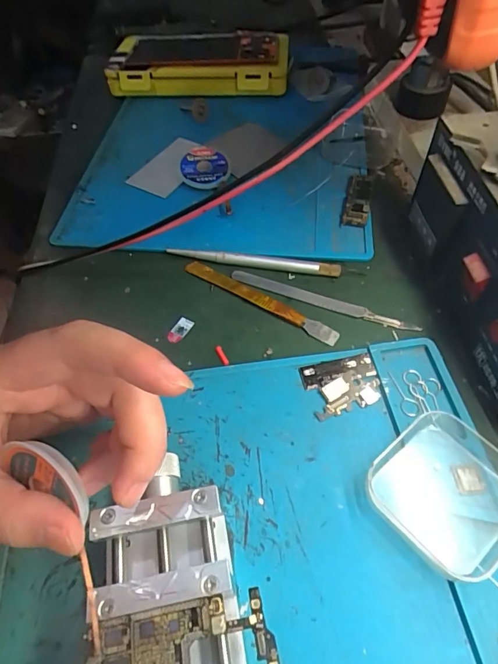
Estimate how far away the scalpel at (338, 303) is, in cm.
28.6
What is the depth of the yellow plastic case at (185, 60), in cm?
47.3
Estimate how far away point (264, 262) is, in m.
0.302
